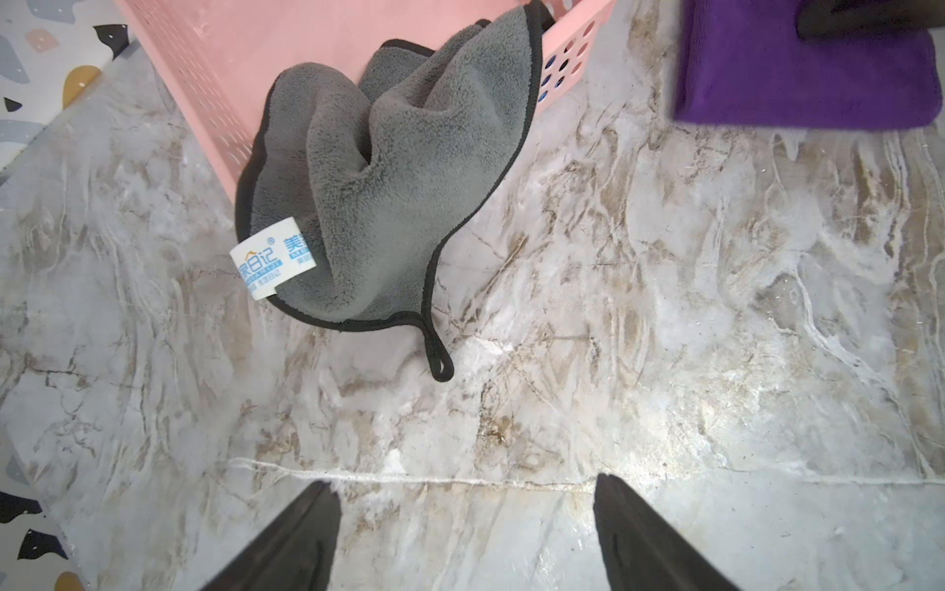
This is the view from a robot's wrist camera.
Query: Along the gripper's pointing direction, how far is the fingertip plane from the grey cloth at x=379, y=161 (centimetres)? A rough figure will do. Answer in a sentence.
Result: Measured along the approach axis, the fingertips are short of the grey cloth at x=379, y=161 by 11 cm.
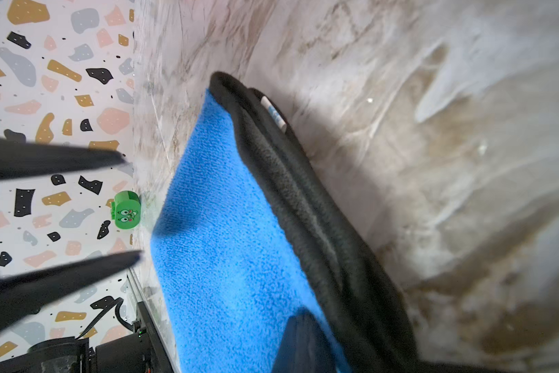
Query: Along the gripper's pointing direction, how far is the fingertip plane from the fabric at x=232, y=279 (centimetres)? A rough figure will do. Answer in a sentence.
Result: Measured along the approach axis, the fingertips are short of the fabric at x=232, y=279 by 3 cm.
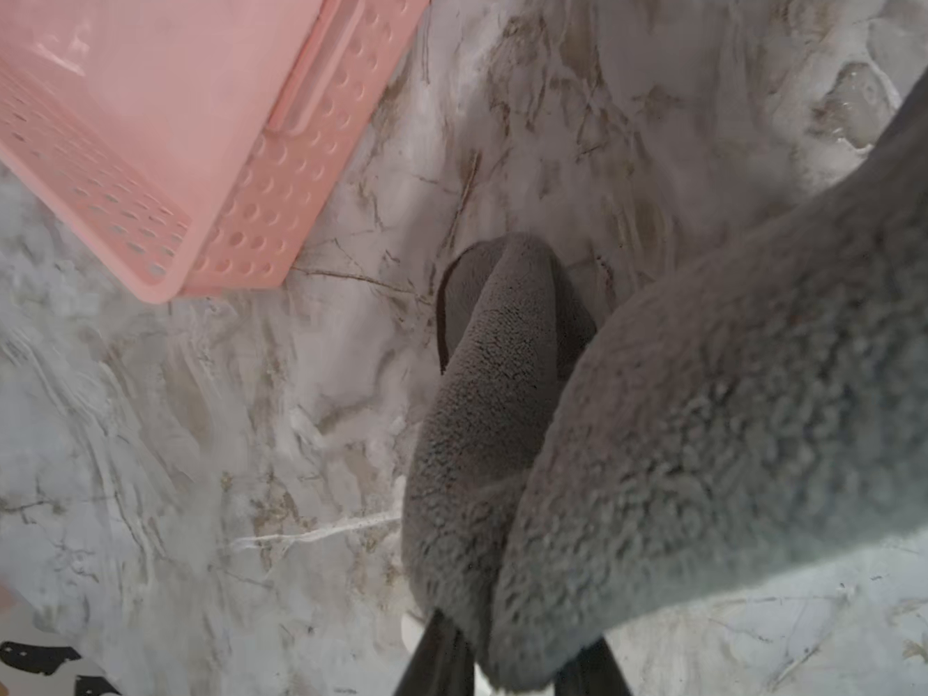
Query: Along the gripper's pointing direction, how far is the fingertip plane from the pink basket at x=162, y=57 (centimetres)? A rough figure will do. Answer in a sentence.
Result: Measured along the approach axis, the fingertips are short of the pink basket at x=162, y=57 by 28 cm.
